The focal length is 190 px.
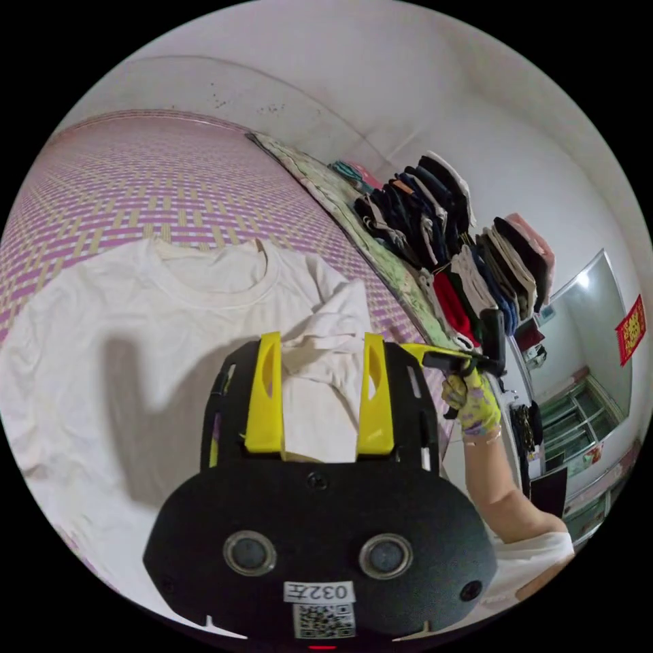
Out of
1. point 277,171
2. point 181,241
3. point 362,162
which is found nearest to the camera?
point 181,241

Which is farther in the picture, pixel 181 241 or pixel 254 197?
pixel 254 197

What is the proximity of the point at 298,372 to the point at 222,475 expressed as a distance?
0.457 feet

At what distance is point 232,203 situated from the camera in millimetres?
312

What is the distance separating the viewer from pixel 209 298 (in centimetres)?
15.2

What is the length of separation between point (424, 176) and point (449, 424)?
0.88 meters

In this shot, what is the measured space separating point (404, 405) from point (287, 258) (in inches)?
10.08

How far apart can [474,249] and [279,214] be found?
2.006ft

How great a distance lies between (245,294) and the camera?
0.594ft

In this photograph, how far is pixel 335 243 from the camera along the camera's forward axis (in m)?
0.50

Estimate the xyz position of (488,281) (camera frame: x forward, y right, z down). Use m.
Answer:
(0.444, 0.483, -0.157)

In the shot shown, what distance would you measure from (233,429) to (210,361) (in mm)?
92

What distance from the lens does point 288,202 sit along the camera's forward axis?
0.48 meters

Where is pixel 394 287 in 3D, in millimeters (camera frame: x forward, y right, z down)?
(547, 197, -141)

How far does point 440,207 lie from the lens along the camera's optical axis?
540 millimetres

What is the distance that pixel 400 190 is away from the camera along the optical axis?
58.1 cm

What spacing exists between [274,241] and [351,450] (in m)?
0.35

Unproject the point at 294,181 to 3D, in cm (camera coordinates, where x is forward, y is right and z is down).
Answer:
(65.6, -14.9, -64.8)

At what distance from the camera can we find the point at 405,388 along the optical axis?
0.269 ft

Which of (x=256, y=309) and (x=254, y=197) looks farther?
(x=254, y=197)

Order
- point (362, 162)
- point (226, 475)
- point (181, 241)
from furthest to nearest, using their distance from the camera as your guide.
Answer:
point (362, 162) > point (181, 241) > point (226, 475)

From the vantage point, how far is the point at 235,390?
3.09 inches

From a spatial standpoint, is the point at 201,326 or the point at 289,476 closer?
the point at 289,476
